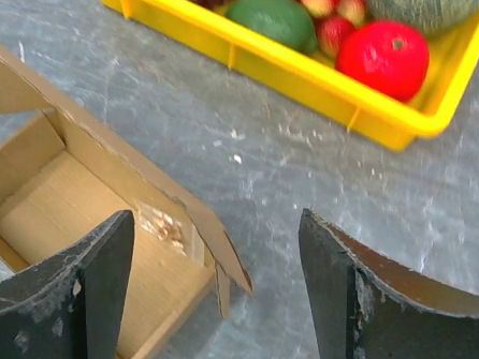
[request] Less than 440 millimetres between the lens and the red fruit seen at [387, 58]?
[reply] yes
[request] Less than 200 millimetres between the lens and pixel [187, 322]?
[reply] no
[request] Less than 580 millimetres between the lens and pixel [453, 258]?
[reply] yes
